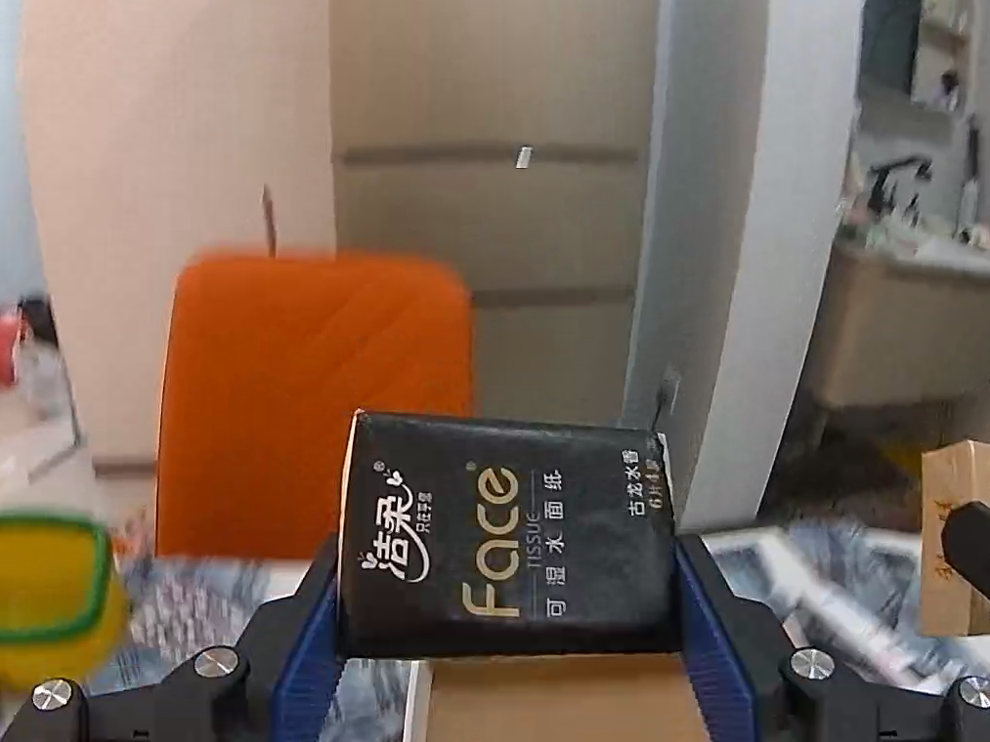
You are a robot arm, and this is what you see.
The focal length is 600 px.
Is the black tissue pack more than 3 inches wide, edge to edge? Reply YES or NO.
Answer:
NO
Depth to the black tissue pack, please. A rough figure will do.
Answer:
roughly 4 inches
